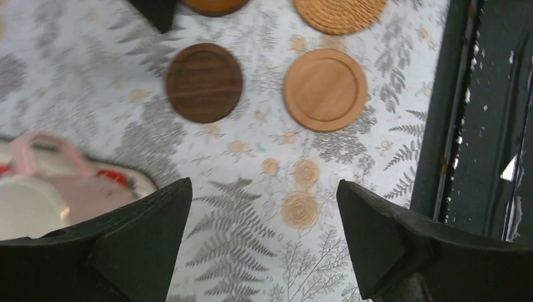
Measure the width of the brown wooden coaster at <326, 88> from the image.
8.9cm
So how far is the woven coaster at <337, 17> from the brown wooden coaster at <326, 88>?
8.0cm
